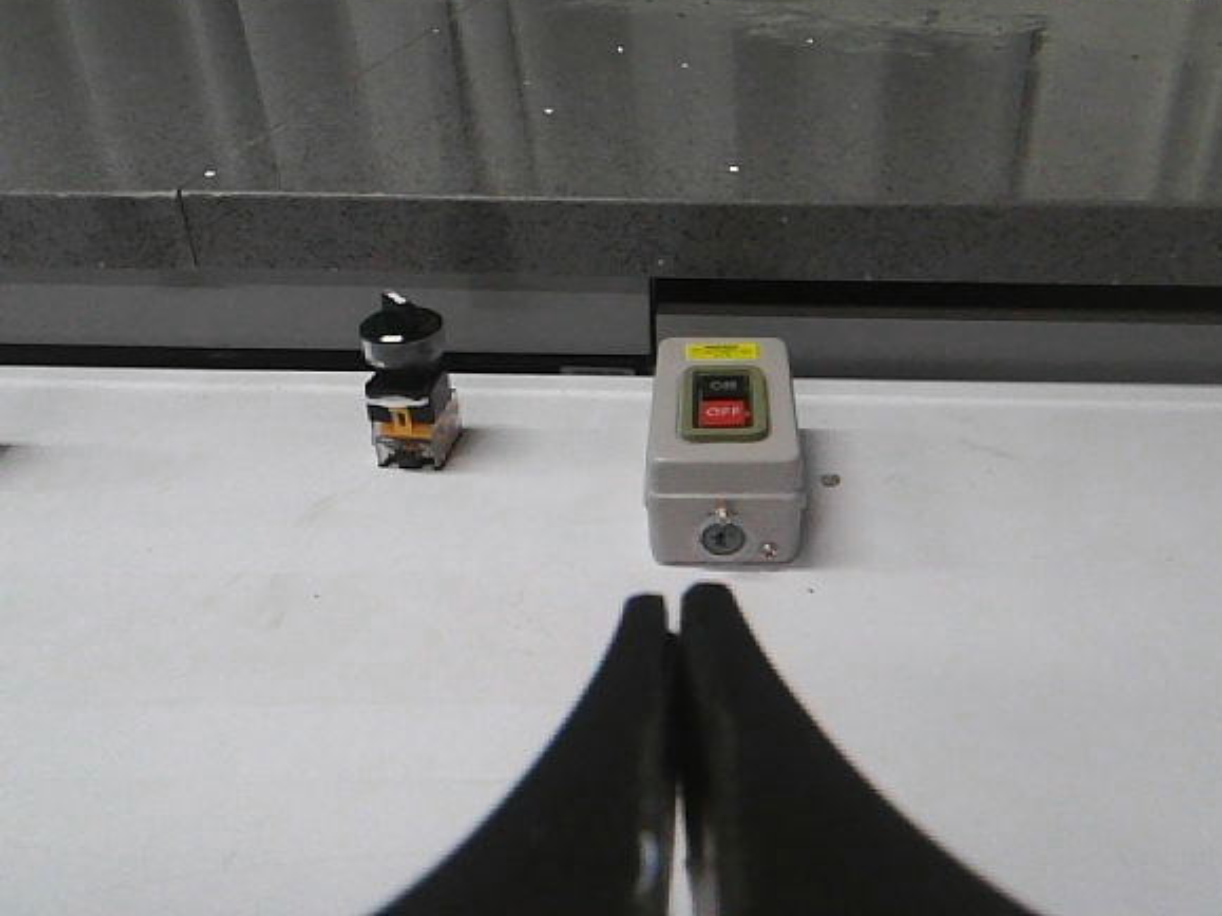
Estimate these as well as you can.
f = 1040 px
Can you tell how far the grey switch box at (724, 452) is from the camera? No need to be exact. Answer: 38 centimeters.
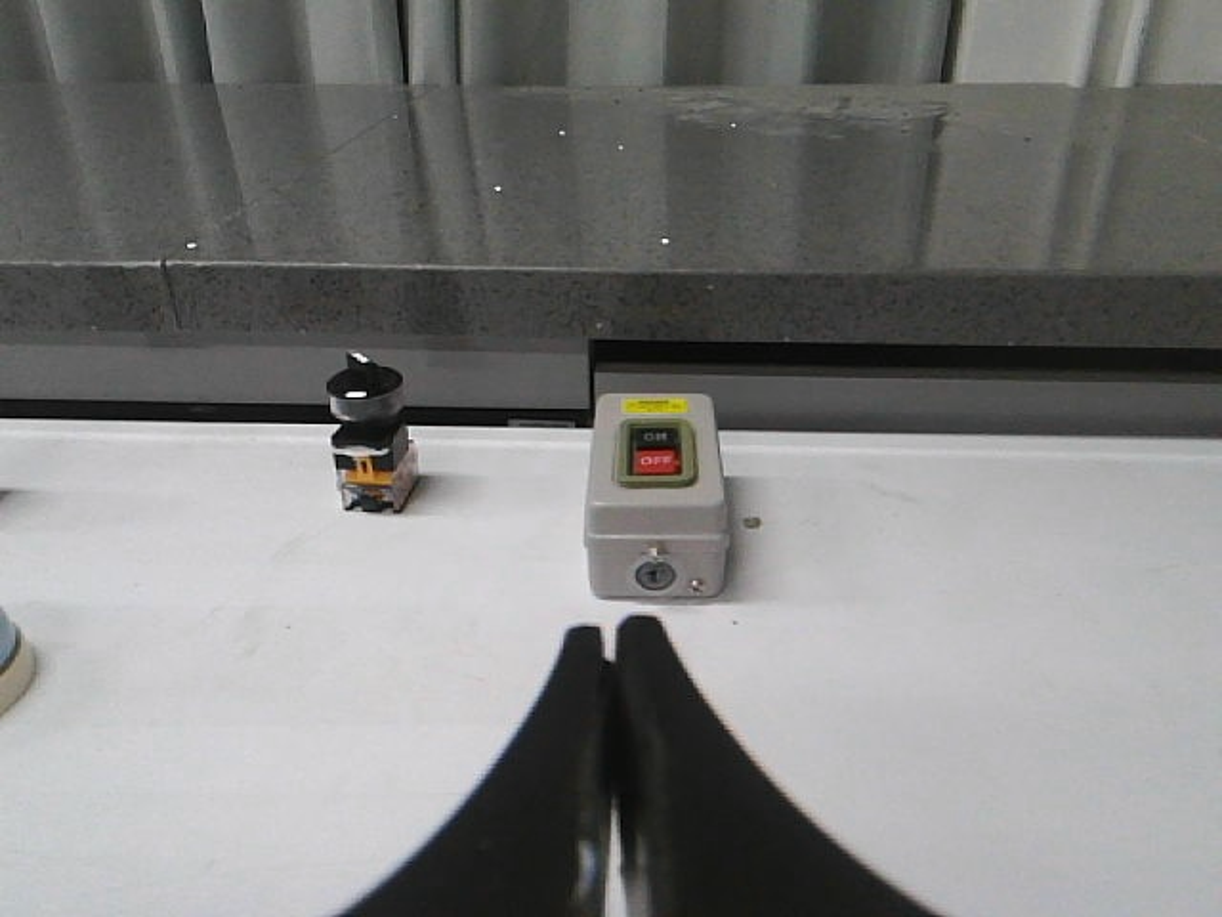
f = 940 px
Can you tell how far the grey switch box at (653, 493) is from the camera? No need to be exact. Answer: 38 centimeters.
